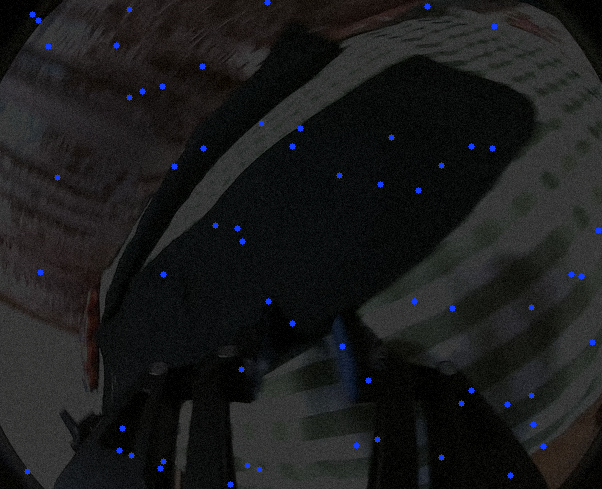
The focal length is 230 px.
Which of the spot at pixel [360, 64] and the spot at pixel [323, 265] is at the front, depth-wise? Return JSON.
{"answer": "spot at pixel [323, 265]"}
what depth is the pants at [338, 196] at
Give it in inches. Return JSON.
{"answer_in": 5.3}
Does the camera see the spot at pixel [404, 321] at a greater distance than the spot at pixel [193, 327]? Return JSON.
{"answer": false}
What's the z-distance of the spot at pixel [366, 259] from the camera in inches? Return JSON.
{"answer_in": 4.4}
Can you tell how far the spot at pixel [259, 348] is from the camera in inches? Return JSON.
{"answer_in": 3.2}
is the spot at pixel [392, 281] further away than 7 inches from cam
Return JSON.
{"answer": false}
